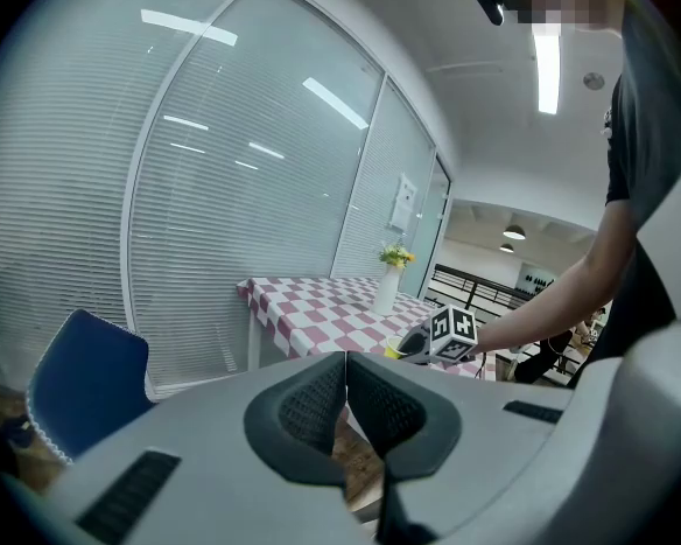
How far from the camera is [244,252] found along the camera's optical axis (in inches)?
32.94

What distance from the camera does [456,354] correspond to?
282 millimetres

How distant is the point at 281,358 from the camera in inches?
47.30

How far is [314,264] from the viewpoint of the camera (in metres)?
1.160

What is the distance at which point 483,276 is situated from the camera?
3.888 m

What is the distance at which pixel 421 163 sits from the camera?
1658mm

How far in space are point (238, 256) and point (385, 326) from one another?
0.784 m

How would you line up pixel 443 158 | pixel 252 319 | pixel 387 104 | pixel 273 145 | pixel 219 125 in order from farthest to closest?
pixel 443 158, pixel 387 104, pixel 252 319, pixel 273 145, pixel 219 125

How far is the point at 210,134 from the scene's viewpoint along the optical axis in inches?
21.35

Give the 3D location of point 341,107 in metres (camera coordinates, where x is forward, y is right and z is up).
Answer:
(0.870, -0.010, 1.058)

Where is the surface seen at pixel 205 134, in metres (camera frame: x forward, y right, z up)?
(0.530, -0.591, 0.582)

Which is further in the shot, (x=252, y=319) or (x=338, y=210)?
(x=338, y=210)

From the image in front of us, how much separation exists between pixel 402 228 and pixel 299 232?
1191 mm

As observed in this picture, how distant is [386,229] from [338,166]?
2.467 feet

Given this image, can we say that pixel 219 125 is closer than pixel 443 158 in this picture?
Yes

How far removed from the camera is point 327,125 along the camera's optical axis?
0.868 meters

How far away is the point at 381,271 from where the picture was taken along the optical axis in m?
1.721

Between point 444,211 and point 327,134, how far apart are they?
244.4 cm

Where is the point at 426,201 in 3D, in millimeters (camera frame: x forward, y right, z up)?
(2008, 1101, 917)

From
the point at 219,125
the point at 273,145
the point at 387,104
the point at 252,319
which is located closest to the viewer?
the point at 219,125

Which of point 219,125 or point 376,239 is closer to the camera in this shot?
point 219,125

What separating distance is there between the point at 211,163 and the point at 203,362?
104.3 centimetres

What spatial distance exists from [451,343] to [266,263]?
0.921 metres
